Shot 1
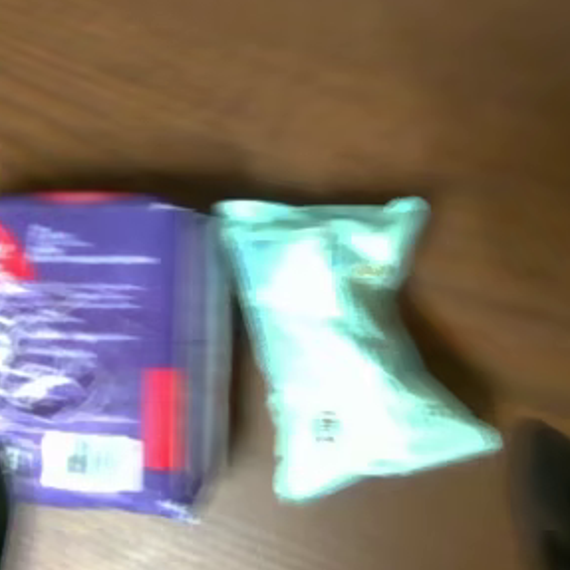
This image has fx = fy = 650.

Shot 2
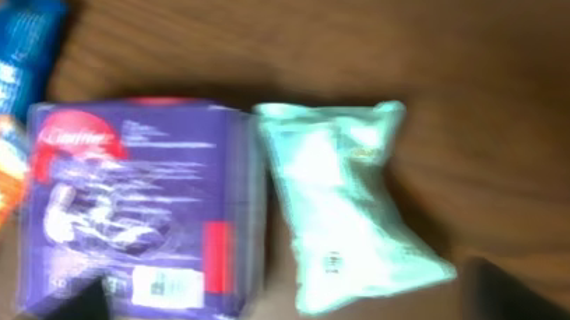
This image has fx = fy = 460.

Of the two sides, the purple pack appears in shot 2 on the left.
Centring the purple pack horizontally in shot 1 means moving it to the right.
